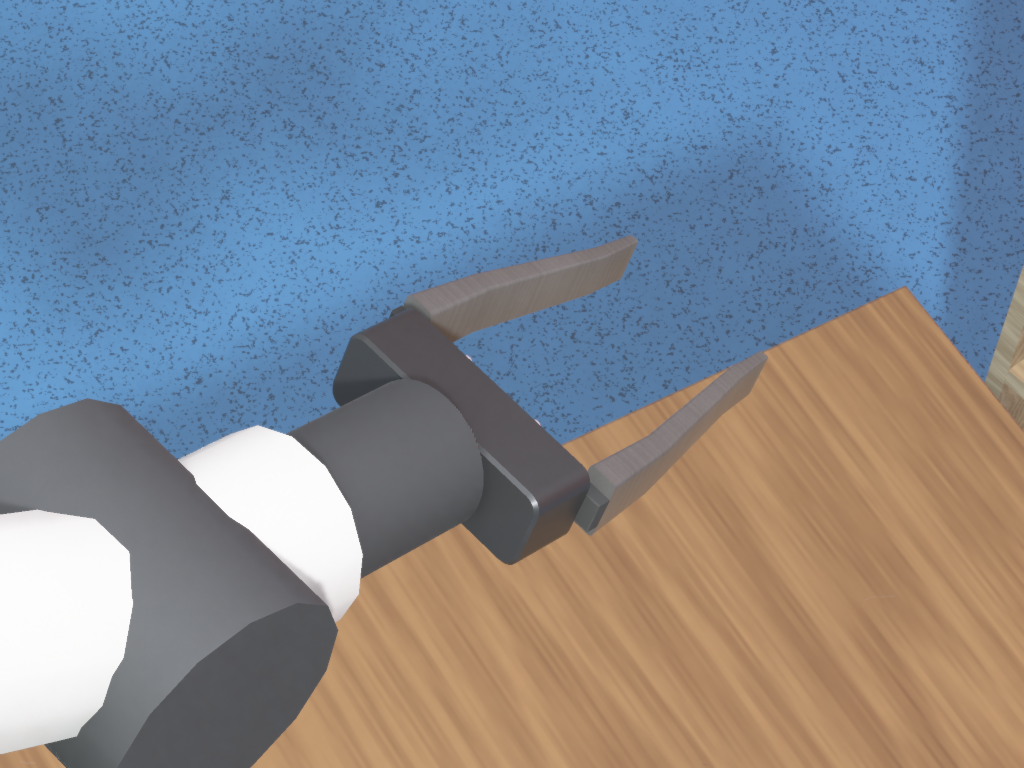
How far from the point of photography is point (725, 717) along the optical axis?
142.5cm

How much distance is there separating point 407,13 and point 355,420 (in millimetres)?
1677

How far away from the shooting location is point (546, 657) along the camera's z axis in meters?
1.437

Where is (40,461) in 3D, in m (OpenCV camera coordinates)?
(-0.140, 0.023, 0.934)

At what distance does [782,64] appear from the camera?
8.704ft

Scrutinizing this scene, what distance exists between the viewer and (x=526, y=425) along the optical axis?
3.439 ft

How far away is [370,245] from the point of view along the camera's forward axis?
251.2 centimetres

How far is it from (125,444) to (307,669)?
0.089 meters

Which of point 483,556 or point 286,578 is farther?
point 483,556

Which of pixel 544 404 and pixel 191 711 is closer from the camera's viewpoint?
pixel 191 711

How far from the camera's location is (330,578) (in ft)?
3.196

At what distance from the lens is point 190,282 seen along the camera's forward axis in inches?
97.56

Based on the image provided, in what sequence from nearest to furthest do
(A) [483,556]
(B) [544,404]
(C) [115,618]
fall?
(C) [115,618] → (A) [483,556] → (B) [544,404]

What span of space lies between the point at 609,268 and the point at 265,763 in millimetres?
358

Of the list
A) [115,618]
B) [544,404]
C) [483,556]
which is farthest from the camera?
[544,404]

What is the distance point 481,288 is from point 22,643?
282 millimetres

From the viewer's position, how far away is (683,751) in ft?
4.637

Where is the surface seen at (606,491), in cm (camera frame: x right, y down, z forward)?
(3.2, 3.6, 105.1)

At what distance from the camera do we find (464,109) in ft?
8.531

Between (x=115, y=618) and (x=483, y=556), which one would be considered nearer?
(x=115, y=618)

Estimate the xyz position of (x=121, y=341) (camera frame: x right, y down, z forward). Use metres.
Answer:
(-0.304, -0.033, 2.440)

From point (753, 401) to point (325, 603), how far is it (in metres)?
0.615

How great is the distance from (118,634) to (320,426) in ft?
0.432
